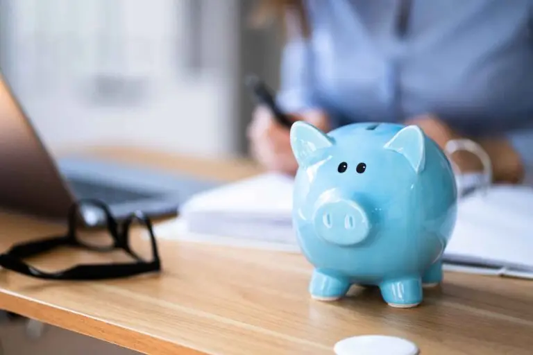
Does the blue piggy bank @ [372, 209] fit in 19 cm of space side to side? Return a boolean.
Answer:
true
